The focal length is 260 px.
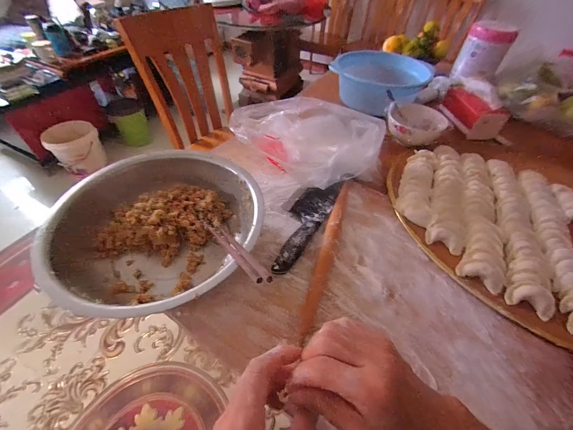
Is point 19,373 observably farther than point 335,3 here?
No

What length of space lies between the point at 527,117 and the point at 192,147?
1195mm

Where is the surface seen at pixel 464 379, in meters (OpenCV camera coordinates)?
(0.207, 0.192, 0.306)

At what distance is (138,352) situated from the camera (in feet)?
3.201

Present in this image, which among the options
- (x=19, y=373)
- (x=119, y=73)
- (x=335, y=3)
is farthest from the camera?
(x=335, y=3)

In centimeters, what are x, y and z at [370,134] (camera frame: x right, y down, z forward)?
(16.3, -15.7, 51.2)

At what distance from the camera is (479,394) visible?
29.6 centimetres

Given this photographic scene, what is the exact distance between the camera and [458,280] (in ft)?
1.270

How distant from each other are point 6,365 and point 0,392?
3.60 inches

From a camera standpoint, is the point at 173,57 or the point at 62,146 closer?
the point at 173,57

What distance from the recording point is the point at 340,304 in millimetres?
363

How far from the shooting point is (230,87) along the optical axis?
2.071 metres

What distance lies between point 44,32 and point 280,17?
1.353 metres

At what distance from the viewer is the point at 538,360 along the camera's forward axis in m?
0.323

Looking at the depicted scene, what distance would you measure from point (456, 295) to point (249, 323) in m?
0.294

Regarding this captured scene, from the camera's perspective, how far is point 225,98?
1.244m

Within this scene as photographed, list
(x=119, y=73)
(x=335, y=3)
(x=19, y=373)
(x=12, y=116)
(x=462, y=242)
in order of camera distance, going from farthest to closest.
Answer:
(x=335, y=3), (x=119, y=73), (x=12, y=116), (x=19, y=373), (x=462, y=242)

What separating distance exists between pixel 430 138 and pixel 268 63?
1.686 m

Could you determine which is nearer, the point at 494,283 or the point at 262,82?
the point at 494,283

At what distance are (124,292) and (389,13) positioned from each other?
248.0 centimetres

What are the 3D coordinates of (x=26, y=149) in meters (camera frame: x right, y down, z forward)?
(-1.471, -0.367, 1.487)

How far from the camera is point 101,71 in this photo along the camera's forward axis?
177.2cm

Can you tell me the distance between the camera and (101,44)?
1631mm
